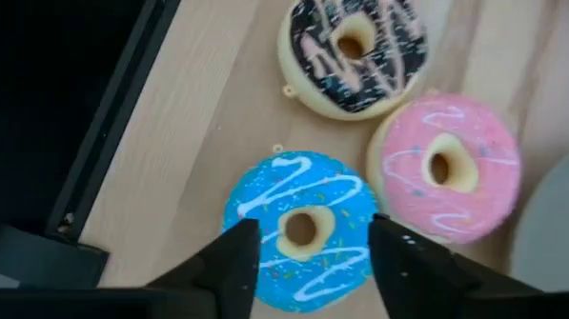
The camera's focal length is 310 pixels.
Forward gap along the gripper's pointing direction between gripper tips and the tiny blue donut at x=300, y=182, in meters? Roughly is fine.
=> 0.03
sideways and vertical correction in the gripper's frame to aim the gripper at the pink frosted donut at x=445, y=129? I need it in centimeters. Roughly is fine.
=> right by 7 / up by 2
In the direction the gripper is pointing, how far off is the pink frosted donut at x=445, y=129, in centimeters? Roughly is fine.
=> 6
